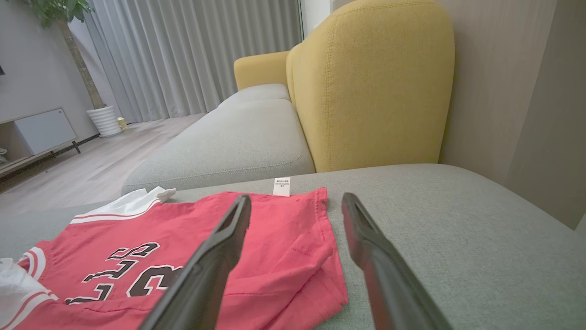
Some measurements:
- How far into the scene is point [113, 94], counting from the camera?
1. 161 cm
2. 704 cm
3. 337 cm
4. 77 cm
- 3.
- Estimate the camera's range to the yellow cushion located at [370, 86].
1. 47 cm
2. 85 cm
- 1.
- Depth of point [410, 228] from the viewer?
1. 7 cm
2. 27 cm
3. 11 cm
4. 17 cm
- 2.
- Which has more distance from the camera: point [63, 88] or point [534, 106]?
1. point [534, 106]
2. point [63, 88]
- 2.
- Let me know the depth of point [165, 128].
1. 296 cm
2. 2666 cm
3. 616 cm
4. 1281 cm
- 1.
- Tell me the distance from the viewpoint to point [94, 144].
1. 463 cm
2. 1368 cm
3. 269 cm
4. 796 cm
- 3.
